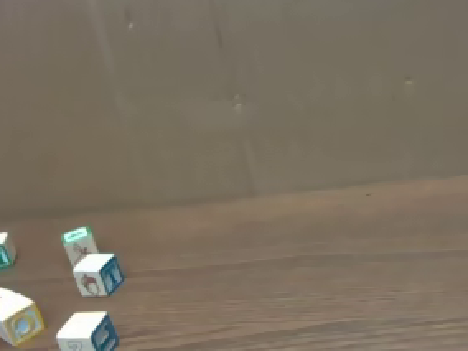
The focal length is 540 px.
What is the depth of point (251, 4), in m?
0.550
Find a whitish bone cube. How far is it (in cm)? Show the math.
Position in the image: (89, 341)
Opposite edges: (56, 338), (117, 338)
Size in the image = 117 − 56 = 61 px
Physical size ≈ 4.6 cm
Distance = focal length × physical size / size in the image = 540 × 4.6 / 61 = 40.7 cm
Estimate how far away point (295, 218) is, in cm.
58.4
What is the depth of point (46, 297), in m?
0.525
